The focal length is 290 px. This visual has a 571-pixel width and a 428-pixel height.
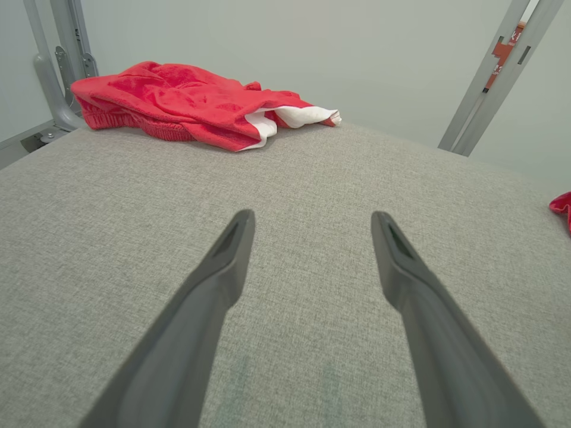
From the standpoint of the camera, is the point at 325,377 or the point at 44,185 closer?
the point at 325,377

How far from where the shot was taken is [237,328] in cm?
17.1

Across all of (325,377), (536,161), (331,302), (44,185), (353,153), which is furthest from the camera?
(536,161)

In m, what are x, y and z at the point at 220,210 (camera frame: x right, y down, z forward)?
(-0.051, -0.003, 0.233)

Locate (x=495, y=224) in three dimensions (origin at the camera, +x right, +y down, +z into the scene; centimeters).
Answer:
(20.1, 1.1, 26.3)

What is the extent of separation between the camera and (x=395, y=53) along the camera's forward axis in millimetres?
594

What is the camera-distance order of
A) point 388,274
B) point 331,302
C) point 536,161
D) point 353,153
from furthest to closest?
point 536,161 → point 353,153 → point 331,302 → point 388,274

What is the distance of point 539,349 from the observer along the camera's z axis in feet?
0.579

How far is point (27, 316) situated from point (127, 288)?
52mm

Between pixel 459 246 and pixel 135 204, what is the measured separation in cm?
26.5

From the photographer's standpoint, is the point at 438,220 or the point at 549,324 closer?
the point at 549,324

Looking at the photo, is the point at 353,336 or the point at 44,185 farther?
the point at 44,185

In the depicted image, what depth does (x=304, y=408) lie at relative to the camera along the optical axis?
0.484 ft

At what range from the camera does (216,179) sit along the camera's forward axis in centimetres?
26.1

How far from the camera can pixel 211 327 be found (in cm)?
7.3

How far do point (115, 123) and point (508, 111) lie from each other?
0.729 meters

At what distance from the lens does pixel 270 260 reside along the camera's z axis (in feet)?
0.672

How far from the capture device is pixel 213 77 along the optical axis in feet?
1.338

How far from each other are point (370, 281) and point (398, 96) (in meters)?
0.583

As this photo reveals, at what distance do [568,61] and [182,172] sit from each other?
0.728 metres

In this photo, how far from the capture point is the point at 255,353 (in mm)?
163

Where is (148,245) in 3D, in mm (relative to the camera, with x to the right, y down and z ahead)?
(-93, 21, 204)

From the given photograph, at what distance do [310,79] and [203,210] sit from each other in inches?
22.30
